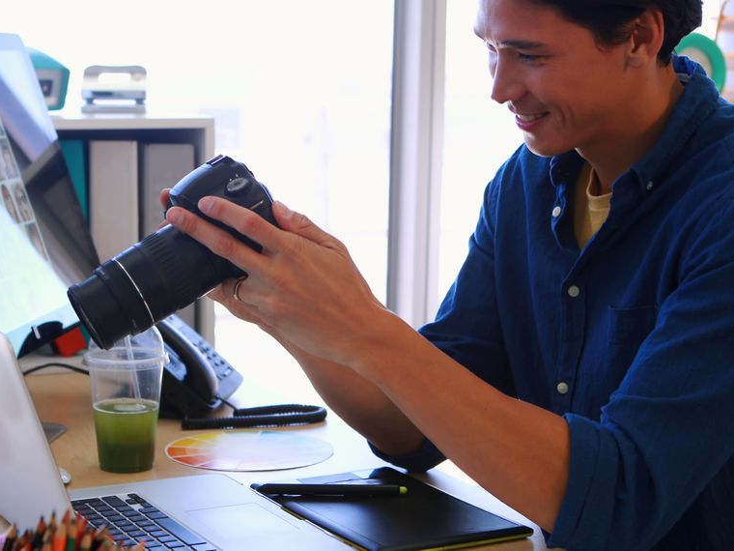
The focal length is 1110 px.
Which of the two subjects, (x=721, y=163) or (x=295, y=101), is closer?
(x=721, y=163)

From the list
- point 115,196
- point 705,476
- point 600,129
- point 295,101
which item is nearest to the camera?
point 705,476

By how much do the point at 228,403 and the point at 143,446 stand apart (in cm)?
28

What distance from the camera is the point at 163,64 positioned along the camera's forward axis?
2.63 meters

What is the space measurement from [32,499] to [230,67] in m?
1.96

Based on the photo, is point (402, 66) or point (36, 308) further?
point (402, 66)

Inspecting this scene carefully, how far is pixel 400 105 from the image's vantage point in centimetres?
293

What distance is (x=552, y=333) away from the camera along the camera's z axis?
1211 mm

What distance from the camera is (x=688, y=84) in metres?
1.14

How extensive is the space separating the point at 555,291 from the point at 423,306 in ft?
5.78

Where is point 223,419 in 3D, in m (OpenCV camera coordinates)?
(-0.17, 0.17, 1.33)

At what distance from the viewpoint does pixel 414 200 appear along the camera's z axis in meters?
2.91

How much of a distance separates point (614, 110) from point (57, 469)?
0.63m

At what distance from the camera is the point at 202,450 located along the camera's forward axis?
1229 mm

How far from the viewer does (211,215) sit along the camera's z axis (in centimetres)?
90

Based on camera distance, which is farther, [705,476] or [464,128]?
[464,128]

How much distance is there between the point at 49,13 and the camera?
2.46 metres

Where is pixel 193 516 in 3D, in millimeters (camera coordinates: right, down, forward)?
(-158, 219, 1003)

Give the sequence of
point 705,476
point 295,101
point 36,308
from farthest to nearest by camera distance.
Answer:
1. point 295,101
2. point 36,308
3. point 705,476

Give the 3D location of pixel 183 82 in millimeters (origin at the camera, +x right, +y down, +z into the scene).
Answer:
(-443, -467, 2673)

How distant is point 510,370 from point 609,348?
0.22 meters

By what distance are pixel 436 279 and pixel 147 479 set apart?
1905mm

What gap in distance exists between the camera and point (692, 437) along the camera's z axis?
932 millimetres
